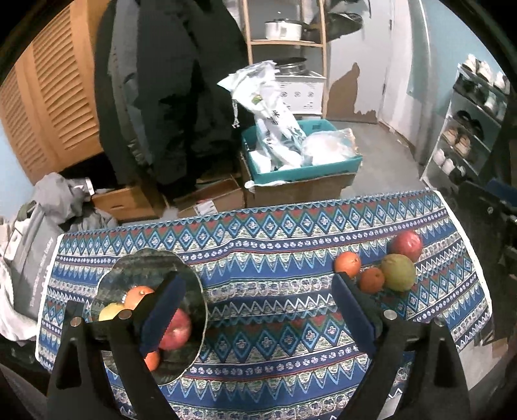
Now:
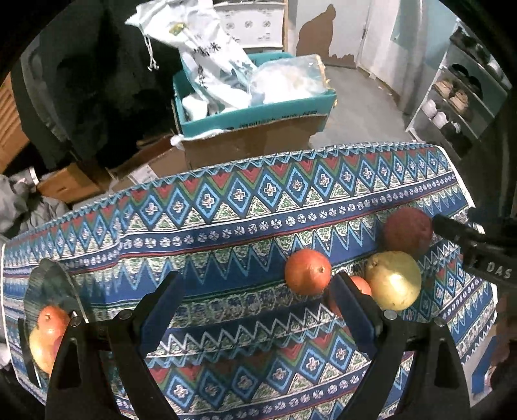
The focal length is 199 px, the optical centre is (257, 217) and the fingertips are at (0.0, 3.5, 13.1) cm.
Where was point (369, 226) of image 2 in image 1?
[382, 244]
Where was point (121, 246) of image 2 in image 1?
[232, 245]
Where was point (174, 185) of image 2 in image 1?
[267, 213]
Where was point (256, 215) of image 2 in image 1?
[316, 234]
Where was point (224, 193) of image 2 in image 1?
[298, 221]
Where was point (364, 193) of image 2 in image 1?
[378, 225]
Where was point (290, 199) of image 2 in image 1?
[336, 227]
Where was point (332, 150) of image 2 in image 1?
[360, 198]
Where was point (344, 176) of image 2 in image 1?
[366, 214]
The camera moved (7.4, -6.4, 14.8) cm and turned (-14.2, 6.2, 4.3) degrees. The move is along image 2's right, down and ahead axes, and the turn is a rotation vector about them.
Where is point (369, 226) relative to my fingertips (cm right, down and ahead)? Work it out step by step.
Match in image 1: (382, 244)
Lens distortion: too large to triangulate
Depth ≈ 22.9 cm
Right of the camera ≈ 14.6 cm
Down from the camera ≈ 1.1 cm
Offset = (right, down, depth) - fingertips = (14.6, 1.1, 22.9) - (0.0, 3.5, 13.1) = (14.6, -2.4, 9.8) cm
Is that point where the fingertips would close? no
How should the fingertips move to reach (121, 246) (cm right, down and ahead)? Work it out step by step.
Match in image 1: (232, 245)
Lens distortion: too large to triangulate
Depth ≈ 18.2 cm
Right of the camera ≈ -15.1 cm
Down from the camera ≈ 3.2 cm
Offset = (right, down, depth) - fingertips = (-15.1, 3.2, 18.2) - (0.0, 3.5, 13.1) = (-15.1, -0.3, 5.1) cm
Is that point where the fingertips would close? no
